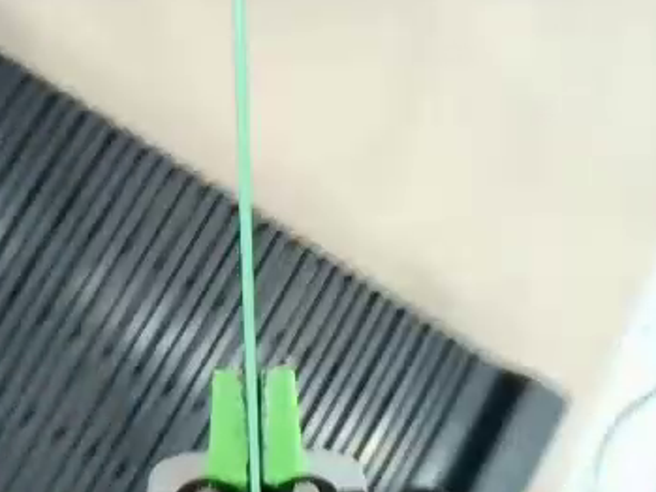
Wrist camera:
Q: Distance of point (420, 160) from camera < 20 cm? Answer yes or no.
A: No.
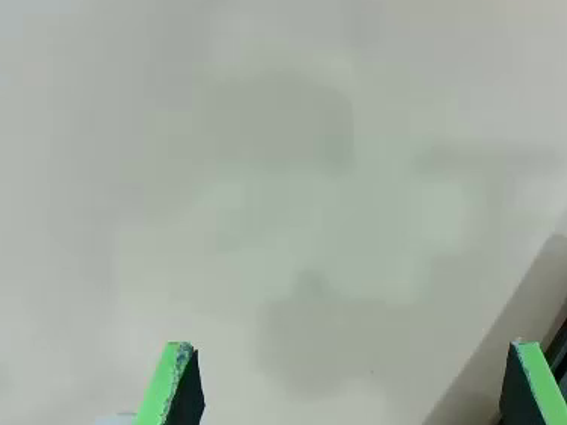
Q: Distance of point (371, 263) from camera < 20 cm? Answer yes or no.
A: No.
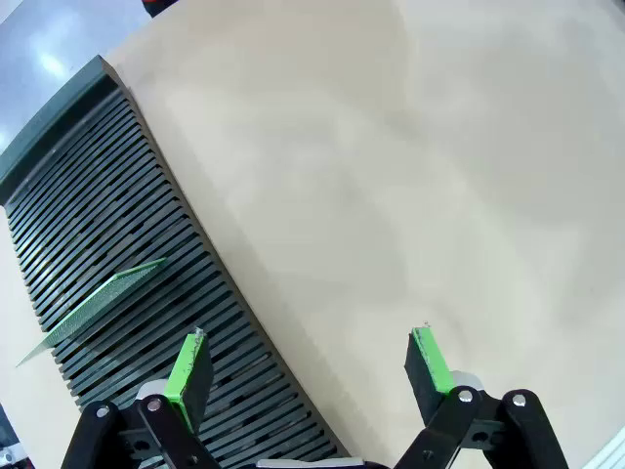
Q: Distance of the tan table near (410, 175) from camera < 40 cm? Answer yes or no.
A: Yes.
